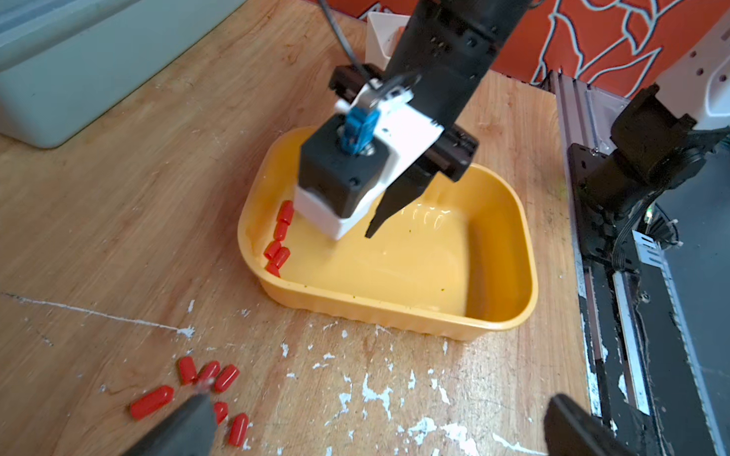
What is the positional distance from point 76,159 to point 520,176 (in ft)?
1.666

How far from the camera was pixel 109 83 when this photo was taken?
0.350 metres

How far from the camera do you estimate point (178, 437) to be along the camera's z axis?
84 mm

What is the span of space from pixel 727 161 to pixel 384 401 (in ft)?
2.408

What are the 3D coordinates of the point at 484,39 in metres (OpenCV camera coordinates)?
(0.064, -0.095, 0.175)

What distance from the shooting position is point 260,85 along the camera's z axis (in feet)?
1.470

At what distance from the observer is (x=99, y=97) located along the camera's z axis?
346 mm

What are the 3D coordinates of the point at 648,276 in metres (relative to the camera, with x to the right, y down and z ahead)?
(0.338, 0.054, 0.390)

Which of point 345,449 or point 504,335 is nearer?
point 345,449

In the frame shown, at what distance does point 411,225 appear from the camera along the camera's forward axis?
0.365m

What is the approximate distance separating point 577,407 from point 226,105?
0.439m

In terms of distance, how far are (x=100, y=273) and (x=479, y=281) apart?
340 mm

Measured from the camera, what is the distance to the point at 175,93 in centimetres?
40.8

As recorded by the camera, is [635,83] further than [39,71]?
Yes

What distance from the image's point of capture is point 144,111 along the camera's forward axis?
1.257 ft

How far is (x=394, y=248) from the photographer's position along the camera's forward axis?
345 millimetres

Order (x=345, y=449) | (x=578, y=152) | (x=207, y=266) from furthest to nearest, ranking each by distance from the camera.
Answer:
(x=578, y=152), (x=207, y=266), (x=345, y=449)

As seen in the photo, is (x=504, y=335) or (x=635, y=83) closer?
(x=504, y=335)

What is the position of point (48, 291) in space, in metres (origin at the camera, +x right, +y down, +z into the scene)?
(-0.244, 0.046, 0.266)

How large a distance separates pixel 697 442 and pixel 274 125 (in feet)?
1.705

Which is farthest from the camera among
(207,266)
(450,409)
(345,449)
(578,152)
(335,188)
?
(578,152)

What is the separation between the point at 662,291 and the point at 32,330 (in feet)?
1.982

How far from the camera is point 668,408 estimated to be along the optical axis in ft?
1.007
